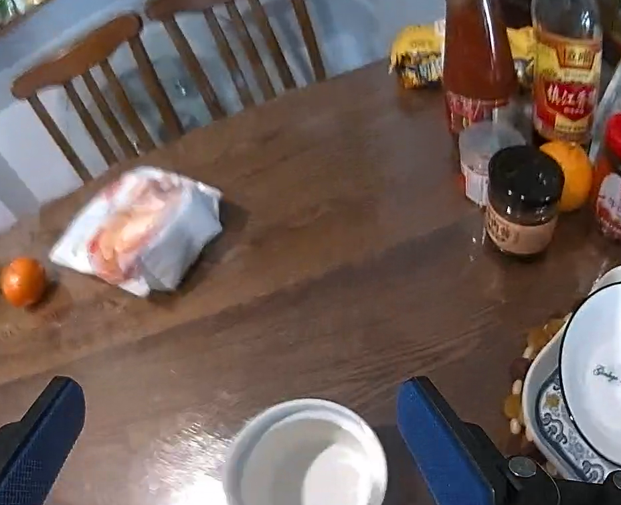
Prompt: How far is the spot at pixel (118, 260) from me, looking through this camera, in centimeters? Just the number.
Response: 34.6

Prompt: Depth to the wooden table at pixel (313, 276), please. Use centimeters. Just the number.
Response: 34.3

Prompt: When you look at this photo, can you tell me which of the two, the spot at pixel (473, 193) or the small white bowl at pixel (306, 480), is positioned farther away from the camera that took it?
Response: spot at pixel (473, 193)

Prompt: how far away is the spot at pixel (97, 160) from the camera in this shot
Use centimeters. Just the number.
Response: 124.2

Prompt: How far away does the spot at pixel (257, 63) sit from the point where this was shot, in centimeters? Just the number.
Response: 108.4

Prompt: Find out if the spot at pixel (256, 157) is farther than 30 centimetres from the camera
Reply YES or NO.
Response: YES.

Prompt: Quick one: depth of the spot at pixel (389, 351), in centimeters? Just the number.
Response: 28.3

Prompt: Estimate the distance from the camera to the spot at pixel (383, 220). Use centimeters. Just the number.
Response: 36.3

